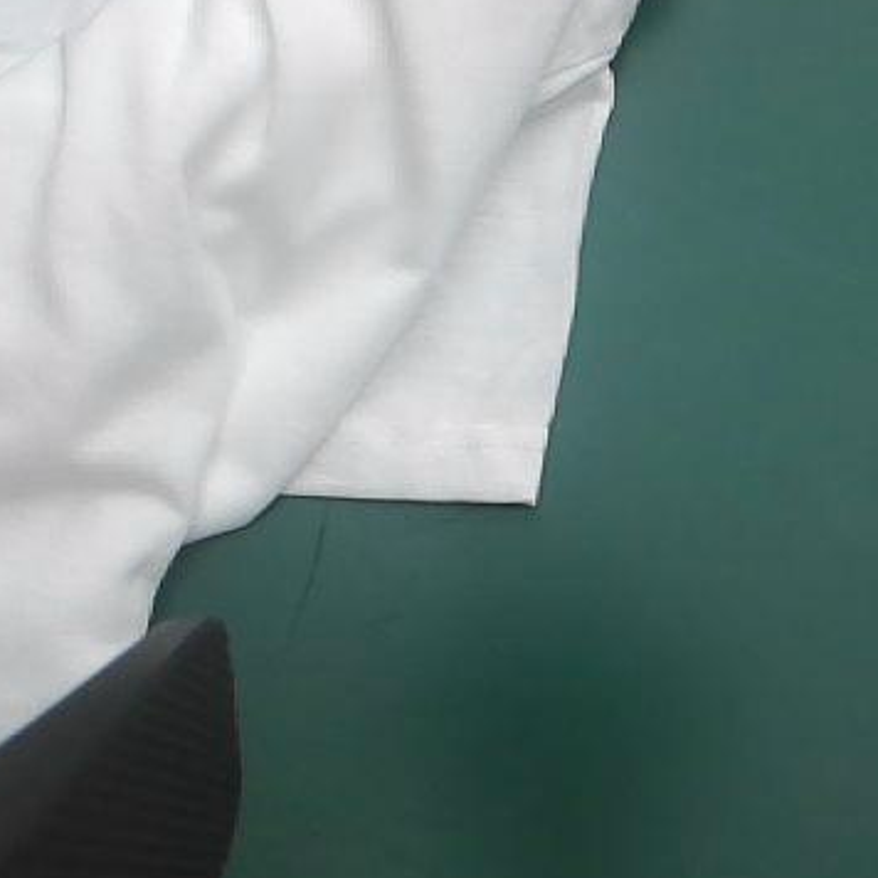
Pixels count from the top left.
Input: I'm trying to aim at the white short-sleeved fabric T-shirt located at column 181, row 181 — tell me the sideways and up/down shift. I need it in mm. Answer in JSON. Count right and up as positive.
Output: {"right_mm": -87, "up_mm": 19}
Input: From the tips of the fingers, how far forward along the approach axis is the white short-sleeved fabric T-shirt located at column 181, row 181? I need it in mm. Answer in JSON.
Output: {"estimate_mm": 169}
